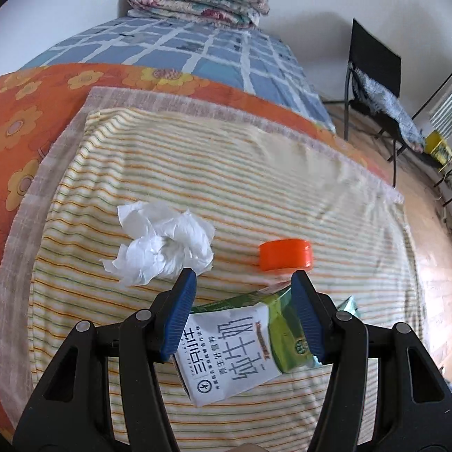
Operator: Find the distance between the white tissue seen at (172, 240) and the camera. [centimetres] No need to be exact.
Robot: 15 centimetres
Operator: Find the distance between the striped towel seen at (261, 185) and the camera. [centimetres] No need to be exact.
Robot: 24 centimetres
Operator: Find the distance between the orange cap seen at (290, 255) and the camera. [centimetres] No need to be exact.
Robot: 16 centimetres
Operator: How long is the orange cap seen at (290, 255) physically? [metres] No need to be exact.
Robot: 0.04 metres
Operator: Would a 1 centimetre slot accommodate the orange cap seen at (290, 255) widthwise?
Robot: no
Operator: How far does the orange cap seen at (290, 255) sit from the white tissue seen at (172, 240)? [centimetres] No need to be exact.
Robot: 9 centimetres
